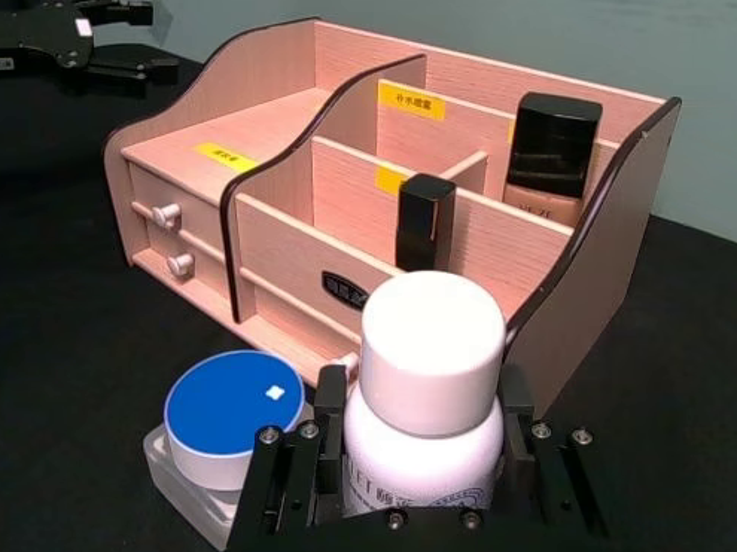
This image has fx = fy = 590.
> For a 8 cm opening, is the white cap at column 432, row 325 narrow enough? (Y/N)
Y
